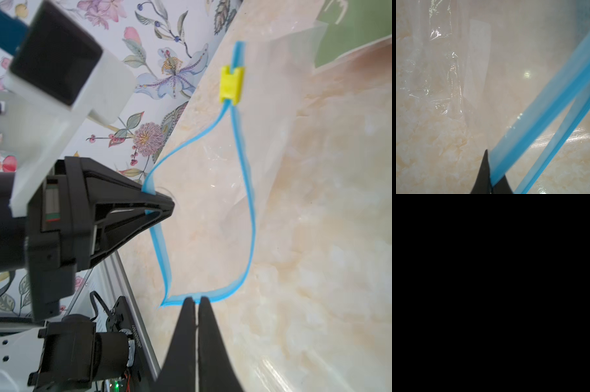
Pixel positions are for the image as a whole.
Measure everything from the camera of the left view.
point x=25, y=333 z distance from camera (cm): 30.9
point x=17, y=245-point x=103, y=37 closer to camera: point x=17, y=245
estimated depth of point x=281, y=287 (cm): 25.3
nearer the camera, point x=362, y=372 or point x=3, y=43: point x=3, y=43
